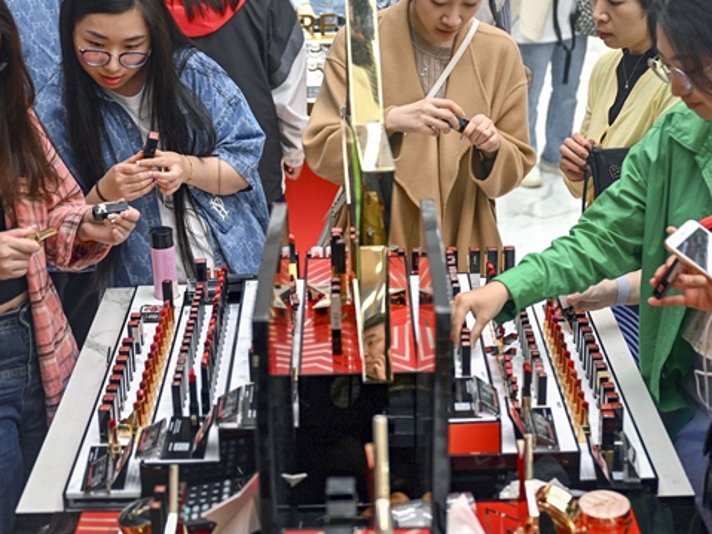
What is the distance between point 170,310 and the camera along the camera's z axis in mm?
2434

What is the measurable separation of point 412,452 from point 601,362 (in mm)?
523

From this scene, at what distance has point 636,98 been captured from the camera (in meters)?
2.76

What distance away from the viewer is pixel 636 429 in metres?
2.02

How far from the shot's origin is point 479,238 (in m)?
3.13

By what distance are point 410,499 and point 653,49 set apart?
149cm

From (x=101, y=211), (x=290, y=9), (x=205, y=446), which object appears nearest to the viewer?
(x=205, y=446)

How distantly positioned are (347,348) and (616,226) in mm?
800

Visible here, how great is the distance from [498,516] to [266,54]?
2.10 m

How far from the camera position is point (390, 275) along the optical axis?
1.87 m

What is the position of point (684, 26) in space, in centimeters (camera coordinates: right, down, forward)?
(59, -43, 200)

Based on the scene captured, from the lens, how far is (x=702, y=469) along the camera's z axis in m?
2.18

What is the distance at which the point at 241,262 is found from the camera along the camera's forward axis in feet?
9.40

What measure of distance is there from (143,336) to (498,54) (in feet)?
4.07

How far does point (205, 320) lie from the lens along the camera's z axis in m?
2.38

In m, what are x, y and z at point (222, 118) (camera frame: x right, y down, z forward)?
(-0.34, -0.38, 2.86)

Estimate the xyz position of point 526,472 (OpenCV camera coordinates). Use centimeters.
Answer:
(27, 32, 177)

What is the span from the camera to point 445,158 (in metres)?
2.99

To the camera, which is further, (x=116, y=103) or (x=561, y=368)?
(x=116, y=103)

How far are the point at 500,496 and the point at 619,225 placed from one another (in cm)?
70

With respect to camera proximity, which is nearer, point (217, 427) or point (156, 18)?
point (217, 427)

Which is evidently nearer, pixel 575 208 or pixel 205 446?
pixel 205 446

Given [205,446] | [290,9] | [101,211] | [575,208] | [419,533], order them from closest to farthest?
[419,533] < [205,446] < [101,211] < [290,9] < [575,208]
